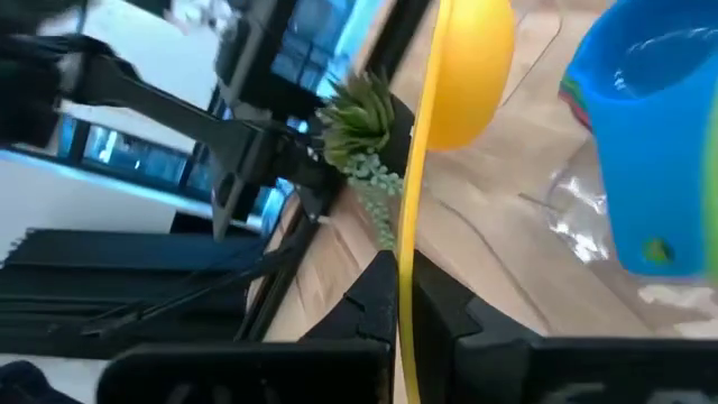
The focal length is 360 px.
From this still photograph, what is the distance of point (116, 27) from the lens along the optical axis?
234.2 centimetres

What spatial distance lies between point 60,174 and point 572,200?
359.3 centimetres

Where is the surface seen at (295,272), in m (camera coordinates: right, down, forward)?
(-0.115, 0.112, 0.596)

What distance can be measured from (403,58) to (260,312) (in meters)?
0.473

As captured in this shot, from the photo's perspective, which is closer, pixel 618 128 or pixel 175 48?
pixel 618 128

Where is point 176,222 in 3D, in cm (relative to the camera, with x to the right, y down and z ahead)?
(-170.0, 17.3, 325.8)

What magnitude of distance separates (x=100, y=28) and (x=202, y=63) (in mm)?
616

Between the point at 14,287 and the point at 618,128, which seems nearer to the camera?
the point at 618,128

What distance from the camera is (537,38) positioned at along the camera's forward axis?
1.011ft

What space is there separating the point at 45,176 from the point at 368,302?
11.947 ft

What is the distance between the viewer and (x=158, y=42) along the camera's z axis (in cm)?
243.8

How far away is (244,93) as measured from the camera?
80.9 centimetres

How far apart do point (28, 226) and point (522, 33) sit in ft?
11.664

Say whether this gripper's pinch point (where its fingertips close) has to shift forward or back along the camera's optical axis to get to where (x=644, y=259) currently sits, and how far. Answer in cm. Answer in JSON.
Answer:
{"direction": "forward", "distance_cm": 3.9}

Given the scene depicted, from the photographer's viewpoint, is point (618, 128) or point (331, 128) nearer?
point (618, 128)

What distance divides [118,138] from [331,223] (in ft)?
10.328

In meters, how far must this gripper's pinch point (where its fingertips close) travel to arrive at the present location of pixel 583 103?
0.140

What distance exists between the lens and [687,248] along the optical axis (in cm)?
13.4

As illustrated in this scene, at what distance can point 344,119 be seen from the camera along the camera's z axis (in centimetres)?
35.1

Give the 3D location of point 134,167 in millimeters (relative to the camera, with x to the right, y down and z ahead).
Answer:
(-1988, -306, 3101)

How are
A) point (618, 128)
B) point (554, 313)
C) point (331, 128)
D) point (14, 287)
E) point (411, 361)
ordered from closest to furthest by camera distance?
point (411, 361) < point (618, 128) < point (554, 313) < point (331, 128) < point (14, 287)

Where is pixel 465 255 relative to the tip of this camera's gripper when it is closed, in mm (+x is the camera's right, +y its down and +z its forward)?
(73, 25, 200)

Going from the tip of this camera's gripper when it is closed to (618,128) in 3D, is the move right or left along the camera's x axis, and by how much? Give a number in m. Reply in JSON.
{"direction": "right", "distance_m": 0.098}

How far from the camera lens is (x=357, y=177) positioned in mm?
392

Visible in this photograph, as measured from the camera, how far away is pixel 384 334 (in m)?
0.060

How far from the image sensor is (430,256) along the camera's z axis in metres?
0.344

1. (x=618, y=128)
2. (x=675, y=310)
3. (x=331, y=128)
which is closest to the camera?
(x=618, y=128)
